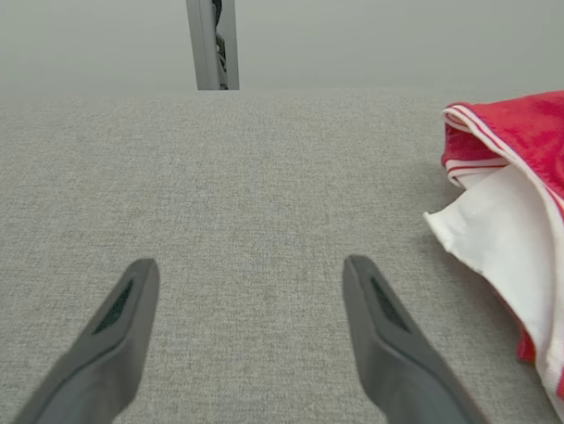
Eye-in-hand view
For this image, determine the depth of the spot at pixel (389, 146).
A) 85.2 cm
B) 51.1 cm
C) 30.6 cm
C
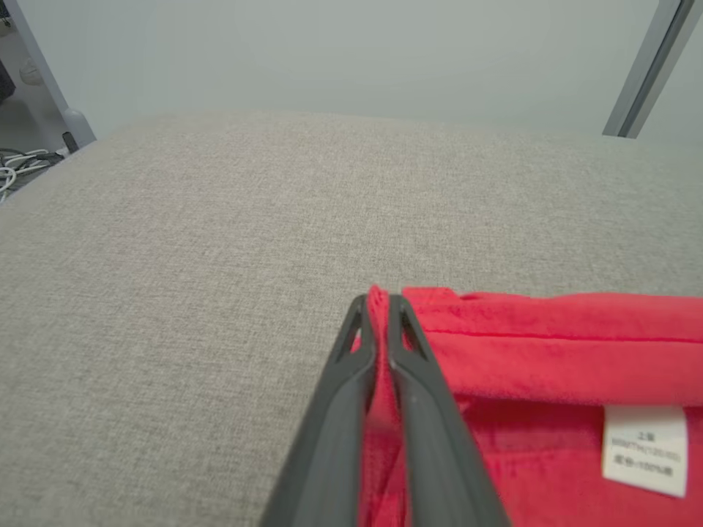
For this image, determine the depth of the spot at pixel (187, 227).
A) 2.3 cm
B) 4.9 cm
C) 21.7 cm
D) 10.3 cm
C
